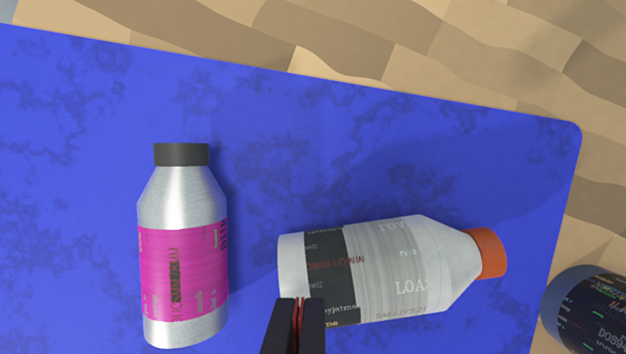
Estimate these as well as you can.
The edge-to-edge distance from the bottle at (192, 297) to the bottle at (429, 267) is 3 cm.
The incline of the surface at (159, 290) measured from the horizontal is 11°.
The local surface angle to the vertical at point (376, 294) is 88°.
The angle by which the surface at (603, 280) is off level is 90°.
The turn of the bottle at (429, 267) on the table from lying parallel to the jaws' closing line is 7°.
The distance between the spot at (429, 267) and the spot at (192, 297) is 13 cm.
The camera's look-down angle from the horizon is 84°.
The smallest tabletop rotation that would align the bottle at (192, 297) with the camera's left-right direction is 90°.
